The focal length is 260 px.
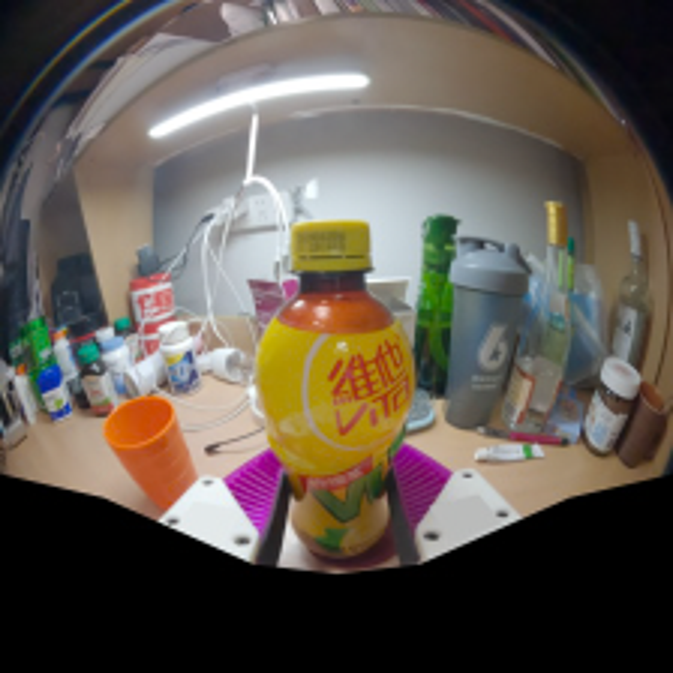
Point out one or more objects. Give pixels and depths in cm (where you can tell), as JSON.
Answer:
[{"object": "counter", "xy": [527, 482], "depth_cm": 18.3}, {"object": "yellow cap", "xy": [331, 244], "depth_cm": 7.9}, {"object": "grey flask", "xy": [482, 319], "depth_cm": 23.4}, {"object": "green bottle", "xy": [440, 295], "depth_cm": 31.8}, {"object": "tall clear glass bottle", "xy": [554, 295]}, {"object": "orange cup", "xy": [148, 452], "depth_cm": 13.8}]

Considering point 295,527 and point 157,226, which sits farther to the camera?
point 157,226

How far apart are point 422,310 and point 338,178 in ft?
1.126

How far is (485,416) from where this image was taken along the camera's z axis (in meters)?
0.273

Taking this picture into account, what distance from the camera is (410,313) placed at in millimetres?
307

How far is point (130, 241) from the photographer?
1.337ft

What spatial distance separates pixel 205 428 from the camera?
0.294 meters

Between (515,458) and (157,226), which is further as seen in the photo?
(157,226)

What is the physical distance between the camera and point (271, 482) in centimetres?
10.1

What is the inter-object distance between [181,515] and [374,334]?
94mm

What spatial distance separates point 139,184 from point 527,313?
769mm

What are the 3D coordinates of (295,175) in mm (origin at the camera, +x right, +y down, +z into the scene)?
(-91, -343, 485)

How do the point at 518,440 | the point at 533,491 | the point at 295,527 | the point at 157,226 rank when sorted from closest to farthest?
1. the point at 295,527
2. the point at 533,491
3. the point at 518,440
4. the point at 157,226

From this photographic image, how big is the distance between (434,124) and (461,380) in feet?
1.733

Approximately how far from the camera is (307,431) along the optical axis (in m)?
0.082

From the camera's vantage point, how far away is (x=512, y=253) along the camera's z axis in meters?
0.217

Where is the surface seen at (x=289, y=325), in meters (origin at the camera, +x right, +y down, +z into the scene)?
(-0.015, -0.003, 0.082)

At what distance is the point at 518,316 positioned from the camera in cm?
22.8
